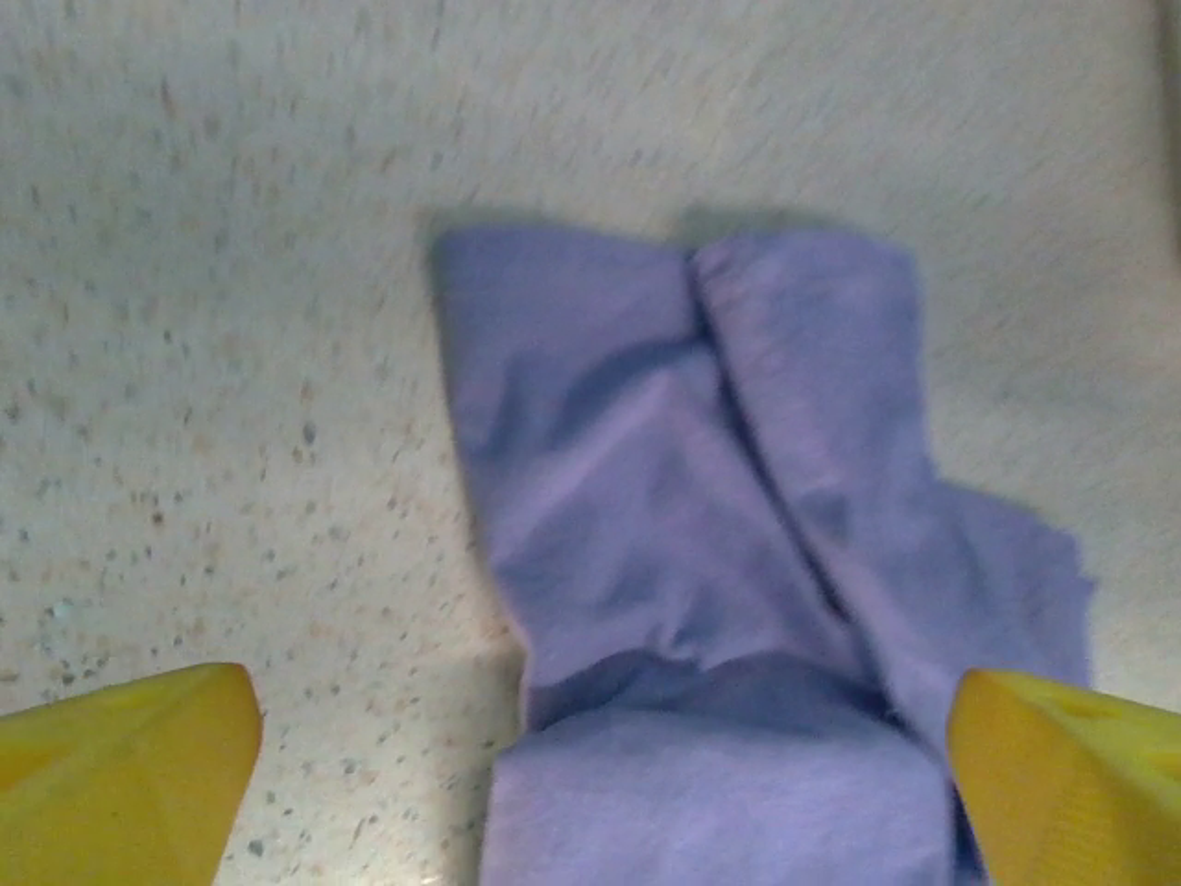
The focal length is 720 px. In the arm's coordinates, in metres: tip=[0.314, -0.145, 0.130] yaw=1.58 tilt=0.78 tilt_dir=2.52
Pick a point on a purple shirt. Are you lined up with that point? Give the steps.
Purple shirt: pixel (739, 610)
Spot straight below the gripper: (380, 616)
Error right in the picture ≈ 0.113 m
Error up in the picture ≈ -0.002 m
Picture right, in the arm's axes = (cos(yaw), sin(yaw)) = (cos(1.58), sin(1.58)) = (-0.009, 1.000)
Picture up, in the arm's axes = (-sin(yaw), cos(yaw)) = (-1.000, -0.009)
Move = error right × picture right + error up × picture up = 0.113 × (-0.009, 1.000) + (-0.002) × (-1.000, -0.009) = (0.001, 0.113) m
New position = tip + move = (0.314, -0.145) + (0.001, 0.113) = (0.315, -0.032) m
Distance to move = √(0.001² + 0.113²) = 0.113 m
Lined up (within 0.02 m)? 0.113 ≥ 0.02, so no
